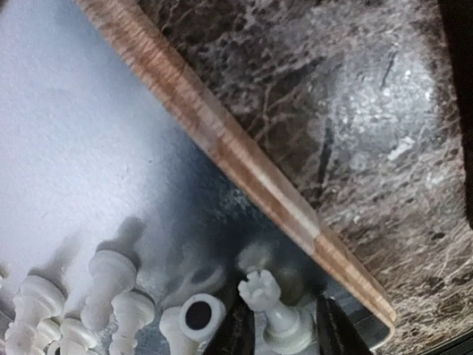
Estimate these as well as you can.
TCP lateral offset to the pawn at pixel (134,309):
0.050 metres left
